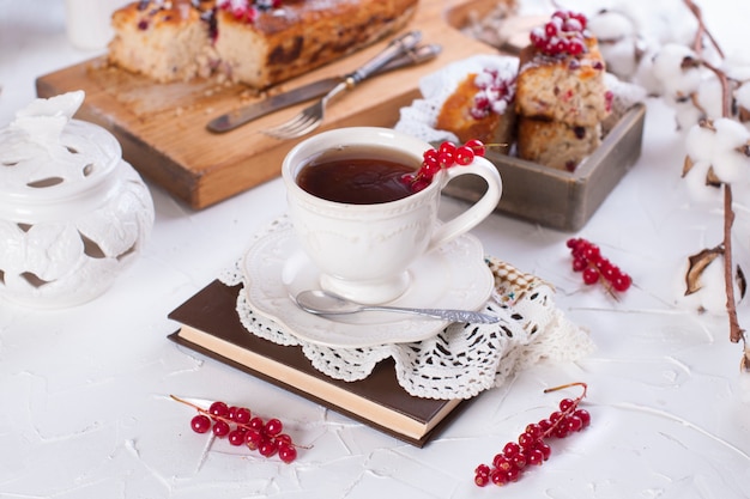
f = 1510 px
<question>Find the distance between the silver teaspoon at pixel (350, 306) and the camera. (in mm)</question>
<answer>888 mm</answer>
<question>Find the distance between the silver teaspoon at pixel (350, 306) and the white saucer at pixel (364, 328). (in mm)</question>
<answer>23 mm</answer>
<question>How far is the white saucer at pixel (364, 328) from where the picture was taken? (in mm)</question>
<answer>871 mm</answer>
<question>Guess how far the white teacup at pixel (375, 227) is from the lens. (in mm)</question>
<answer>853 mm</answer>
